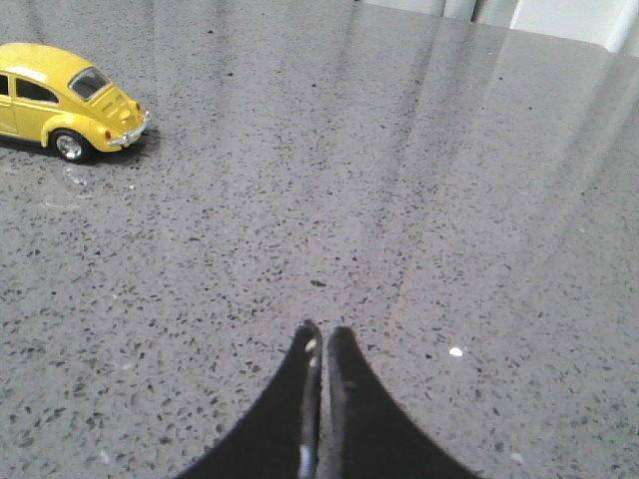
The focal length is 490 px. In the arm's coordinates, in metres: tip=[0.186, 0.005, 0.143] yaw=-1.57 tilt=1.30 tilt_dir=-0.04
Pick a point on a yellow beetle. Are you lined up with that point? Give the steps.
Yellow beetle: at (61, 104)
Going straight down, the gripper lands at: (306, 474)
Offset right in the picture ≈ -0.123 m
Offset up in the picture ≈ 0.155 m
Picture right, in the arm's axes = (cos(yaw), sin(yaw)) = (cos(-1.57), sin(-1.57)) = (0.001, -1.000)
Picture up, in the arm's axes = (-sin(yaw), cos(yaw)) = (1.000, 0.001)
Move = offset right * picture right + offset up * picture up = -0.123 * (0.001, -1.000) + 0.155 * (1.000, 0.001) = (0.155, 0.123) m
Target = tip + move = (0.186, 0.005) + (0.155, 0.123) = (0.341, 0.128) m
Length of the move = sqrt(0.155^2 + 0.123^2) = 0.198 m
Lined up (within 0.02 m)? 0.198 >= 0.02, so no
